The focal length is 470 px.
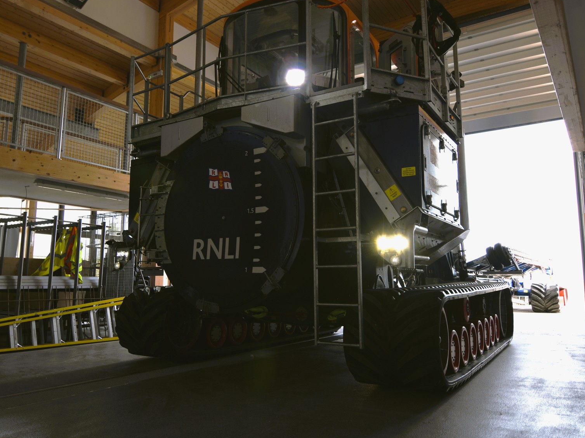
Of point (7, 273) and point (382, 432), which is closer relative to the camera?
point (382, 432)

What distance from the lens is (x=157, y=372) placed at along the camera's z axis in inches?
207

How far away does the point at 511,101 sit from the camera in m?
14.1

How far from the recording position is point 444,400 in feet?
13.5

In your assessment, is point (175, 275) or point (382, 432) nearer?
point (382, 432)

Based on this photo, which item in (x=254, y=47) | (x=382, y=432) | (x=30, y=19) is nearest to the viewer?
(x=382, y=432)

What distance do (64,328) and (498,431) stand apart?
8.33 metres

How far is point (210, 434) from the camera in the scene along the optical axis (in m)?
3.19

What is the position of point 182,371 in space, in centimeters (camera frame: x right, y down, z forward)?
(-124, 173, 529)

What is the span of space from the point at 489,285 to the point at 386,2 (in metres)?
7.54

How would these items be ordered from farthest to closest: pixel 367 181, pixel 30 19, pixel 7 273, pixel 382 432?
1. pixel 30 19
2. pixel 7 273
3. pixel 367 181
4. pixel 382 432

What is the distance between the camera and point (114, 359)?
20.5ft

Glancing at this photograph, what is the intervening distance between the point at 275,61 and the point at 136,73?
27.8ft

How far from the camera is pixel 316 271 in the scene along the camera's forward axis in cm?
450

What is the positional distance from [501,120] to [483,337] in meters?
10.3

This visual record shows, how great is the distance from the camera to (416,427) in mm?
3336

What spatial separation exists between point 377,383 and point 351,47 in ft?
11.2

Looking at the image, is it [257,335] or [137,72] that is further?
[137,72]

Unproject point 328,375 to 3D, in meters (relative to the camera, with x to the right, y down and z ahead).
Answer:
(0.39, 1.71, 5.13)

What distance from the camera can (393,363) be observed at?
4069mm

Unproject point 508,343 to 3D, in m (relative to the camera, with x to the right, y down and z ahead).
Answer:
(3.58, 2.06, 7.82)

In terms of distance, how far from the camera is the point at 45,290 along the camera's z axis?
9092 mm

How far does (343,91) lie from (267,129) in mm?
885
